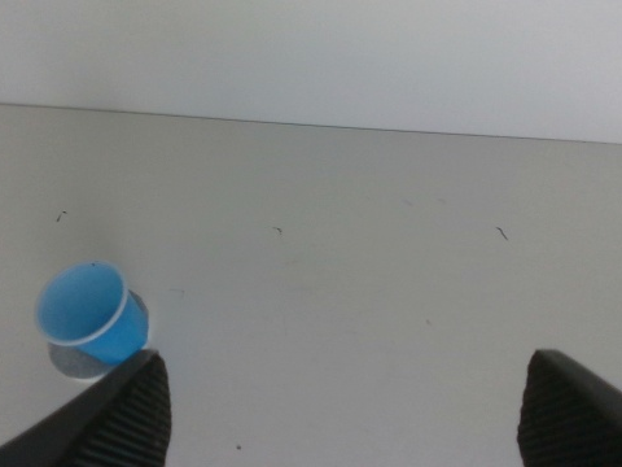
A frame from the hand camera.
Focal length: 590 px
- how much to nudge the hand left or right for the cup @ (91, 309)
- left by 7.7 in
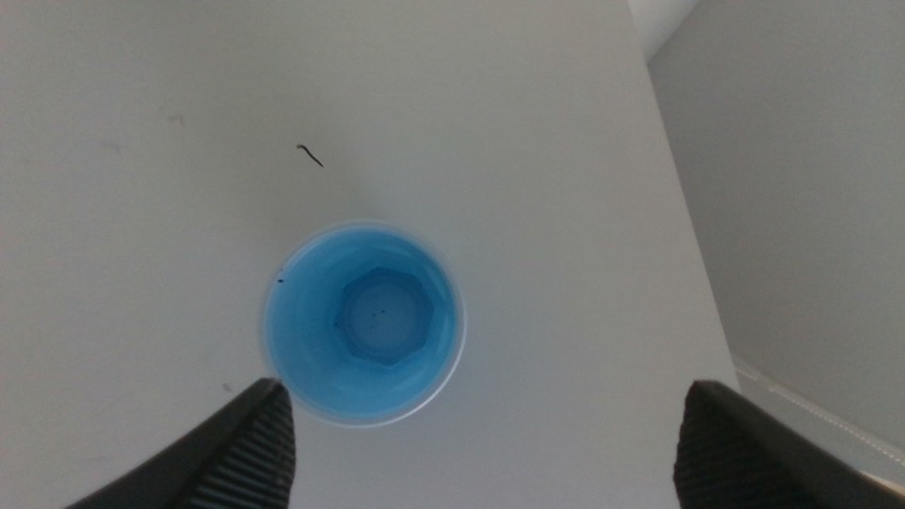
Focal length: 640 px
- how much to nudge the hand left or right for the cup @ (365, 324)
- left by 1.9 in
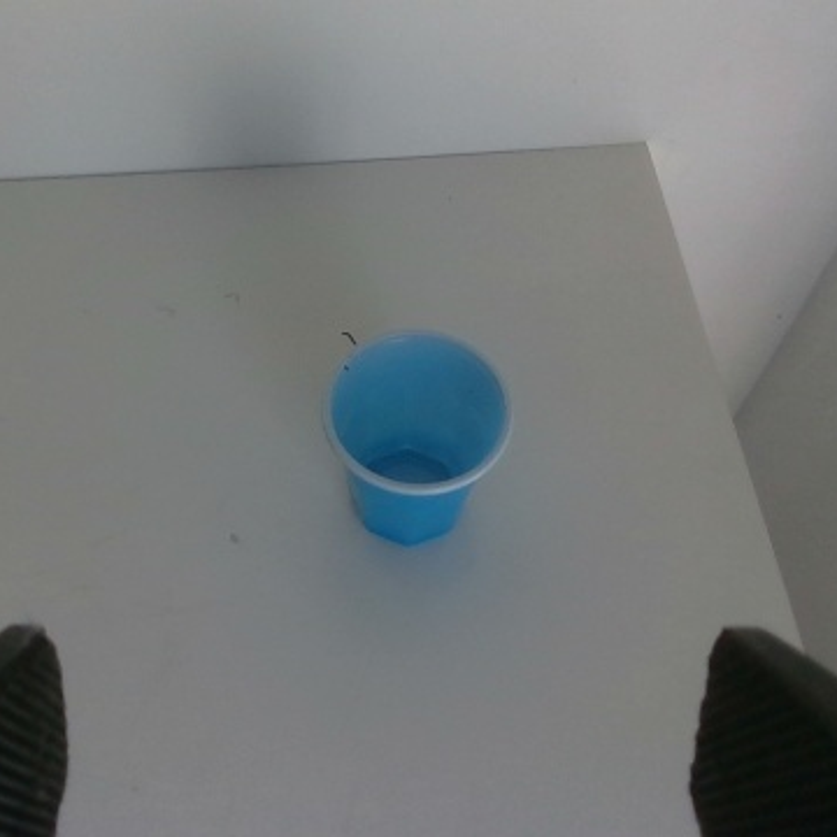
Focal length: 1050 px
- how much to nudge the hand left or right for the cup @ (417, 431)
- right by 1.2 in
